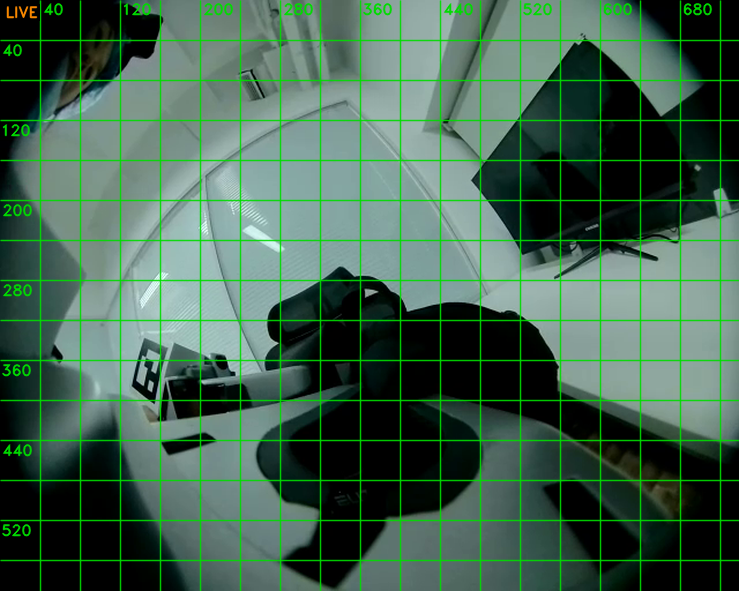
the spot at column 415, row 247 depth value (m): 0.832
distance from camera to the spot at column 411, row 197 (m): 0.848
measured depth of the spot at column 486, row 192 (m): 0.567
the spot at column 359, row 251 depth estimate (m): 0.839
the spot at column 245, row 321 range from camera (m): 0.833
